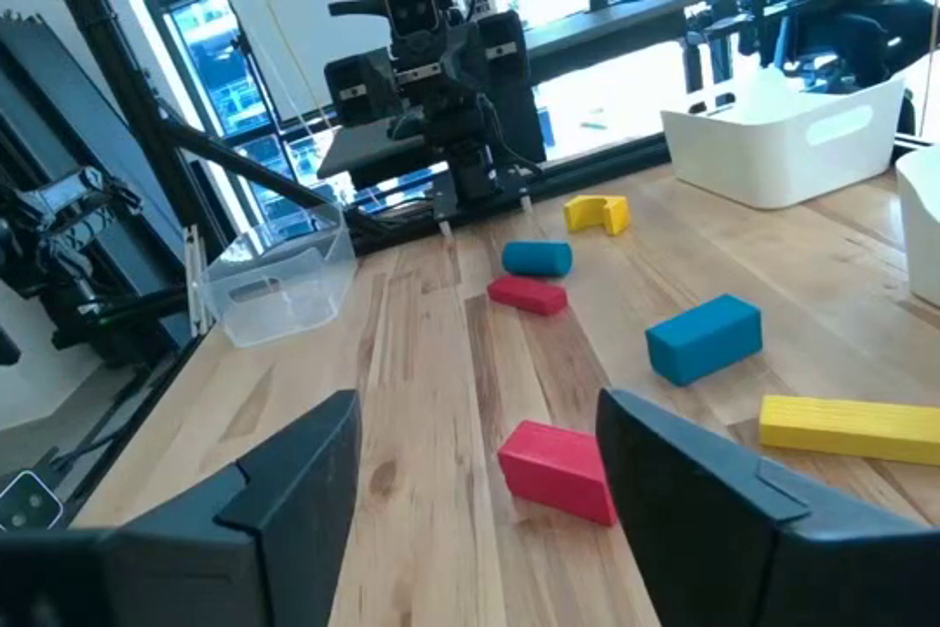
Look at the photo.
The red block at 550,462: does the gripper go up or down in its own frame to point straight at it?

down

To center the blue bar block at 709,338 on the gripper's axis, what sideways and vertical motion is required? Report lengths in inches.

6.0 to the right, 2.9 down

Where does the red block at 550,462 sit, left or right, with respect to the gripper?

right

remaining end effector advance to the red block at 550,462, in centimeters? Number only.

14.1

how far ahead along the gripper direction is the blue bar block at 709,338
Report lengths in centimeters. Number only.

21.0

